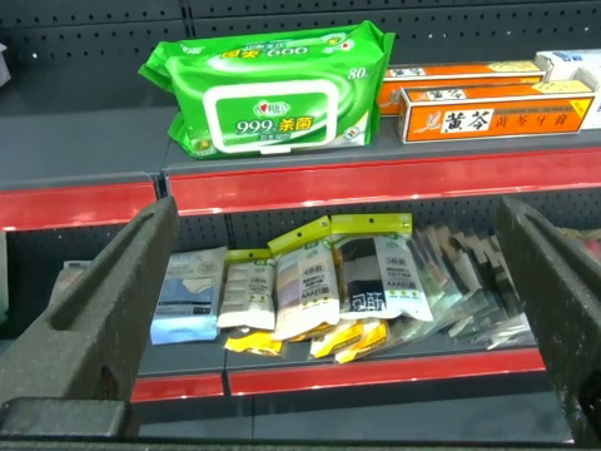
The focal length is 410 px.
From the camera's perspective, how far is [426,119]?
15.88 inches

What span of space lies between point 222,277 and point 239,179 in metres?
0.412

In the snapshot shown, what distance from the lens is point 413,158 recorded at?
40.6cm

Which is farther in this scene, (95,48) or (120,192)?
(95,48)

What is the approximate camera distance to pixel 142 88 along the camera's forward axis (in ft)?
1.786

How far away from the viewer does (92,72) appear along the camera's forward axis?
1.909 ft

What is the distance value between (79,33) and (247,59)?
0.382m

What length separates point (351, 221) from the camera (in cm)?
79.5

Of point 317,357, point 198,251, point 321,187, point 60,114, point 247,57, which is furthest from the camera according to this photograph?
point 198,251

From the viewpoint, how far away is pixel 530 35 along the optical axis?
62.4 centimetres

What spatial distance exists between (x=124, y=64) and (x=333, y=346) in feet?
1.768

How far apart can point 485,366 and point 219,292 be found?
1.579 ft

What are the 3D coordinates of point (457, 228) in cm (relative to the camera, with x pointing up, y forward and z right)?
(-0.7, 86.0, 32.6)

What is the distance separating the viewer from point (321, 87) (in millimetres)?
347

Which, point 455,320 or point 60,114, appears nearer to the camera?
point 60,114

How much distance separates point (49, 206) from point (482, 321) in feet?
2.188

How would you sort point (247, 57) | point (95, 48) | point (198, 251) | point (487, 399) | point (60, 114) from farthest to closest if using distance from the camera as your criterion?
point (487, 399) > point (198, 251) > point (95, 48) > point (60, 114) > point (247, 57)

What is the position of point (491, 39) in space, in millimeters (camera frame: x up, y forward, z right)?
(280, 623, 288)

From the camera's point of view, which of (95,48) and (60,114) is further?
(95,48)

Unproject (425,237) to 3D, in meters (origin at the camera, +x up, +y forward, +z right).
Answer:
(-0.024, 0.824, 0.248)

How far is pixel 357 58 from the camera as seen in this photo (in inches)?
13.39

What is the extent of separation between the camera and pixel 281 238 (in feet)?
2.661

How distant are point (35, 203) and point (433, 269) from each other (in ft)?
2.067
